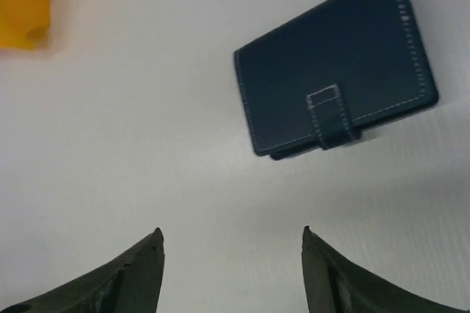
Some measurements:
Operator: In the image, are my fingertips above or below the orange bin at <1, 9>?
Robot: below
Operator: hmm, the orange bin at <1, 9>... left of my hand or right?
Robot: left
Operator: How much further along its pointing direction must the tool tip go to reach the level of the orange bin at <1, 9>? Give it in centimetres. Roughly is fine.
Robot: 23
